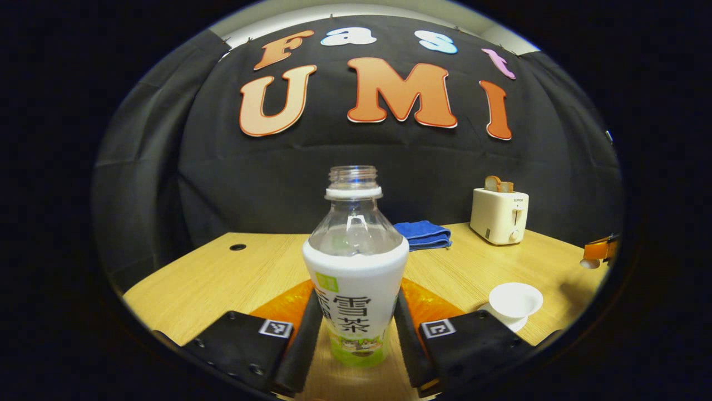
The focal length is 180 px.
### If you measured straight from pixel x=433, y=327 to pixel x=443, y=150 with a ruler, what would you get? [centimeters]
63.5 centimeters.

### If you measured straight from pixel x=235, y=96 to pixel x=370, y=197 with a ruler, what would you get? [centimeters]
78.1 centimeters.

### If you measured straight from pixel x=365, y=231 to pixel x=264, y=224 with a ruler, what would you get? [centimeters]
62.8 centimeters.

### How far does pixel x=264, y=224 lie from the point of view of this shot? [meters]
0.610 meters.

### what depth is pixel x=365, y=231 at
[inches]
3.7 inches.

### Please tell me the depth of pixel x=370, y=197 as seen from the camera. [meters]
0.098 meters.

